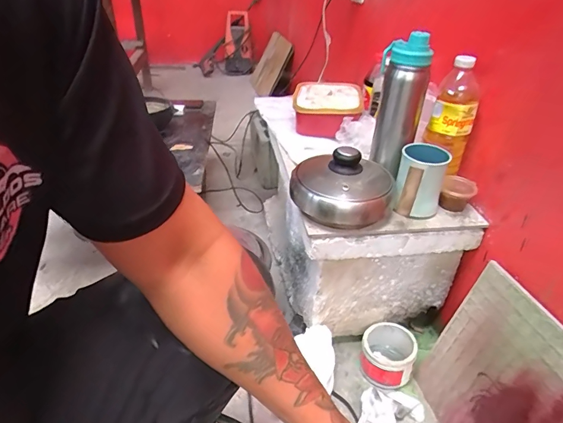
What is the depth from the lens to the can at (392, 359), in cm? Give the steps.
Opposite edges: (389, 322), (390, 389)
True size across the line of sight ≈ 13.7 cm
Size in the image = √((390 - 389)² + (389 - 322)²) = 67 px
Focal length ≈ 400 px
Depth = focal length · true size / size in the image = 400 · 13.7 / 67 = 81.8 cm
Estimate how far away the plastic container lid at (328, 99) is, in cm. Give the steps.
Opposite edges: (295, 98), (361, 99)
True size across the line of sight ≈ 16.1 cm
Size in the image = √((361 - 295)² + (99 - 98)²) = 66 px
Depth = focal length · true size / size in the image = 400 · 16.1 / 66 = 97.6 cm
